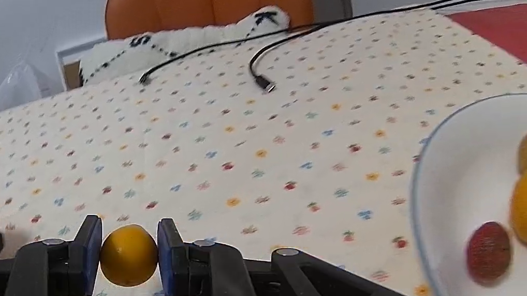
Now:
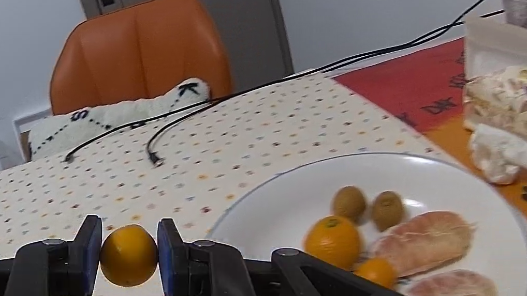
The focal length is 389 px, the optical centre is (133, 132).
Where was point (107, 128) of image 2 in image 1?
[172, 55]
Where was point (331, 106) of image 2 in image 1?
[454, 44]
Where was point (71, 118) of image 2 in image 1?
[130, 43]
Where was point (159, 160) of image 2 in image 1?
[269, 84]
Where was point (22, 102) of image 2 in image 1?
[66, 32]
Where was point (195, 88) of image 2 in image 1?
[274, 17]
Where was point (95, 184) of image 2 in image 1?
[188, 110]
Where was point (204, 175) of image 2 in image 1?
[337, 105]
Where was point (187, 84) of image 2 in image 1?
[265, 13]
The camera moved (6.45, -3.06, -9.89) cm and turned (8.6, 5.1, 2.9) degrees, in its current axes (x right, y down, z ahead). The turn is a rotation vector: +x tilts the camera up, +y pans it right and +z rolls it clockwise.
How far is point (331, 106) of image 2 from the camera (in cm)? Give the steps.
Match in image 1: (454, 44)
Lens distortion: too large to triangulate
Depth ≈ 44.0 cm
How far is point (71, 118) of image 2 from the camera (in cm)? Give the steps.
Match in image 1: (130, 43)
Lens distortion: small
Corrected for the turn = (130, 43) rotated by (-8.6, -5.1, -2.9) degrees = (93, 104)
Parallax in x = 93 − 71 = 22 px
Pixels from centre = 93 − 133 = -40 px
Depth = (focal length × move right − pixels from centre × move ahead) ÷ parallax = (389 × 6.45 − (-40) × (-9.89)) ÷ 22 = (2509.05 − 395.6) ÷ 22 = 2113.45 ÷ 22 = 96.1 cm
